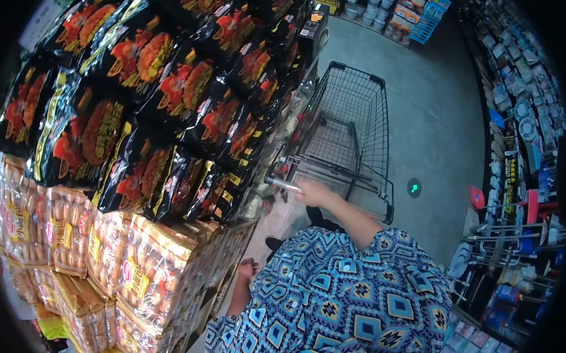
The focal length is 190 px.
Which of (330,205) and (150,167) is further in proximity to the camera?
(330,205)

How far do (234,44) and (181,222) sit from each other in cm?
51.7

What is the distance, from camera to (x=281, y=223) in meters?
1.43

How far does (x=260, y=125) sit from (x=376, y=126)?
62.4 cm

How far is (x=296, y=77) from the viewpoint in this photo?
732 mm

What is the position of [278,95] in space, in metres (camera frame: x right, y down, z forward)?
(-0.018, -0.310, 0.695)

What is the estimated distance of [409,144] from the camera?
1.48 metres

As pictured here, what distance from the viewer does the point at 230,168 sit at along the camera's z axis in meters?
0.64

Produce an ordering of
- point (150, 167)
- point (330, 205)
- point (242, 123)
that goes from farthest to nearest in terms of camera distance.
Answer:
point (242, 123) > point (330, 205) > point (150, 167)

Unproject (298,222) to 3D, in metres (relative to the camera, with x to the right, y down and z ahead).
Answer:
(0.116, 0.352, 1.449)

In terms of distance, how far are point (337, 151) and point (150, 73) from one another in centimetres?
102.7

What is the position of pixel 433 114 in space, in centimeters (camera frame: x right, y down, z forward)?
(159.0, -66.3, 149.1)

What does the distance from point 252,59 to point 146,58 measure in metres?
0.31

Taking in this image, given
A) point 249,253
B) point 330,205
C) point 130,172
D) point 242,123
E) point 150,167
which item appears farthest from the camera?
point 249,253

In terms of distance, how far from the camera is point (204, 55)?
34.5cm

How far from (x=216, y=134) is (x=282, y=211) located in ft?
3.46

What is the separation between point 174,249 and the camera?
0.37m

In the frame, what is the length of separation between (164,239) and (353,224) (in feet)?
1.58

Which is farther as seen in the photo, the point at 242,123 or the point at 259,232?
the point at 259,232

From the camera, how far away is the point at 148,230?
0.37m

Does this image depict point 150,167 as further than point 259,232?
No

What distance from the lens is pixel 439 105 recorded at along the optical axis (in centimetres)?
152.0

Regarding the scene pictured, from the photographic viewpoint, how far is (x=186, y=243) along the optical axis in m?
0.40
